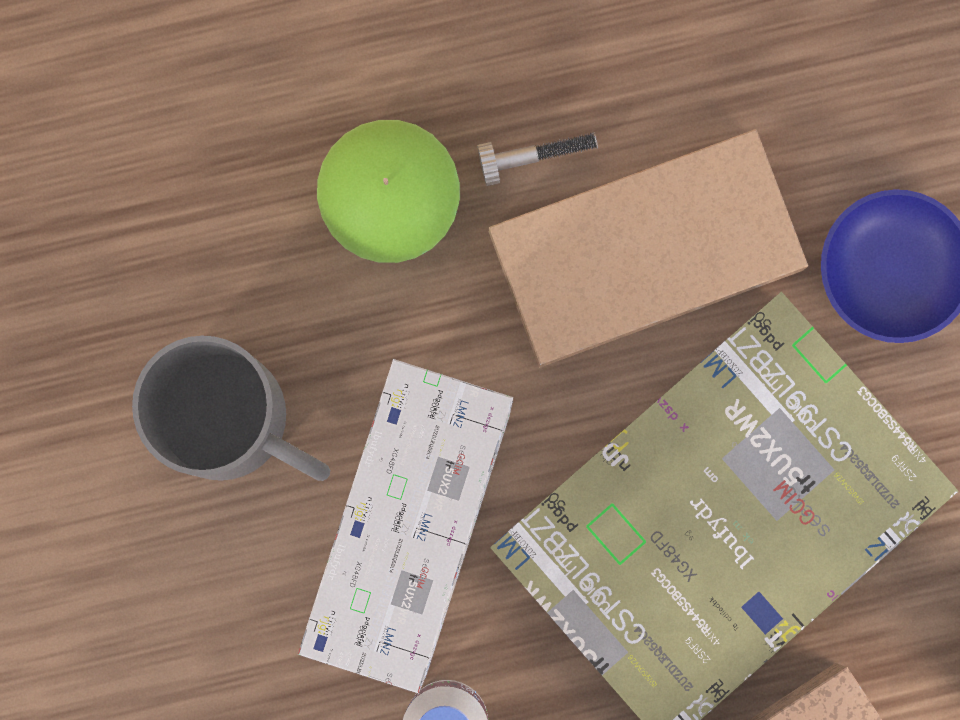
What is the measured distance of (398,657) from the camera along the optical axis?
1337mm

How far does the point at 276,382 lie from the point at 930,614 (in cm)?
38.9

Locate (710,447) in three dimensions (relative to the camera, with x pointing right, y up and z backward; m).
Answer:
(0.128, -0.048, -1.517)

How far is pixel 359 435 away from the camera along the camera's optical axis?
5.063 feet

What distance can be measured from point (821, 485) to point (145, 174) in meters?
0.42

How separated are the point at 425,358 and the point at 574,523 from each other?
0.418 feet

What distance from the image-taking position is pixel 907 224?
5.071ft

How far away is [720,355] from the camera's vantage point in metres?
1.52

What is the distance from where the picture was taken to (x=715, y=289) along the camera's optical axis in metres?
1.52

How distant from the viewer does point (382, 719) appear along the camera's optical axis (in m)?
1.53

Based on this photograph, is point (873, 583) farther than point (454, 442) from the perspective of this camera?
Yes

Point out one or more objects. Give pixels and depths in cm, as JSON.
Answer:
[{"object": "bowl", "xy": [894, 266], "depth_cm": 154.5}, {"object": "mug", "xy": [214, 412], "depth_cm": 154.0}]

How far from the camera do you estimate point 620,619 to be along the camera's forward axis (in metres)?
1.51

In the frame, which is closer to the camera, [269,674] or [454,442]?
[454,442]

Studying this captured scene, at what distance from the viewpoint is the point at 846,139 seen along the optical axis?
155.4cm

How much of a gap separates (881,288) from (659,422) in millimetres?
150

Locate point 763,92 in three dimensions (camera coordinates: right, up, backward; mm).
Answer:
(161, 152, -1556)
